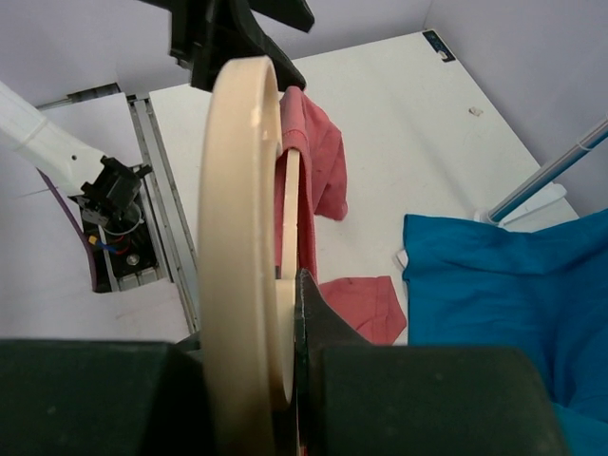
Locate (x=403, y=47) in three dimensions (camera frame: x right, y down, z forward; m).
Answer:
(0.237, -0.448, 0.886)

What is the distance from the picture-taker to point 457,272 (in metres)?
0.632

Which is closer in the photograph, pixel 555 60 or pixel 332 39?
pixel 555 60

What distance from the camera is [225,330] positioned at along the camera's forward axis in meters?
0.057

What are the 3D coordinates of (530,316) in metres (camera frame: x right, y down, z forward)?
(0.376, 0.138, 0.612)

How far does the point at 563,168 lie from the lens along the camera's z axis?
0.491 metres

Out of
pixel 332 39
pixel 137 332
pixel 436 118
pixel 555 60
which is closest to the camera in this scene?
pixel 137 332

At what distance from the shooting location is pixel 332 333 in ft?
0.268

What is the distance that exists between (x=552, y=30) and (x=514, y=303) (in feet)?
1.621

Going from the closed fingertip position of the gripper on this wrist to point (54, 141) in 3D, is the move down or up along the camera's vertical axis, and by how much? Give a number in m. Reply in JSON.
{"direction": "up", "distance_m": 0.133}

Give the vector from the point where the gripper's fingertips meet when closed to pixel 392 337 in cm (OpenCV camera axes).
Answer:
(14.5, 14.7, 43.4)

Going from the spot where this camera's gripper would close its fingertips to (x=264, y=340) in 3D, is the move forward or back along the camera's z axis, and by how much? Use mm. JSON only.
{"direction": "back", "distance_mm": 91}

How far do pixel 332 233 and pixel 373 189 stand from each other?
0.125m

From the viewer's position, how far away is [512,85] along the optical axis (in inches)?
30.51

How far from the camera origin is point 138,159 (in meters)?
0.696

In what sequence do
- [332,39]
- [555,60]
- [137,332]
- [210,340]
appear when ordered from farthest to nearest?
[332,39] > [555,60] > [137,332] > [210,340]

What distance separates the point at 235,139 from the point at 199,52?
0.717 ft

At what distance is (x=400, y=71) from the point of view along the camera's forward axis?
84.9cm

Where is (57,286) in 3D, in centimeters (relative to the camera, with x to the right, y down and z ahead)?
(-39.5, 8.5, 58.9)

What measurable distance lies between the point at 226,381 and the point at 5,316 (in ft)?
2.234

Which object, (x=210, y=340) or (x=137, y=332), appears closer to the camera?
(x=210, y=340)

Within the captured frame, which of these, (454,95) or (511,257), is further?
(454,95)

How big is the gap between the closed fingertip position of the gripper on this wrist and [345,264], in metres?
0.495

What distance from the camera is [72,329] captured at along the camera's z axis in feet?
1.844

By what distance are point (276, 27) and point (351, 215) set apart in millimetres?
446

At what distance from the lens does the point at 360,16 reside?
84.9cm

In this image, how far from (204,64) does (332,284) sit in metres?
0.432
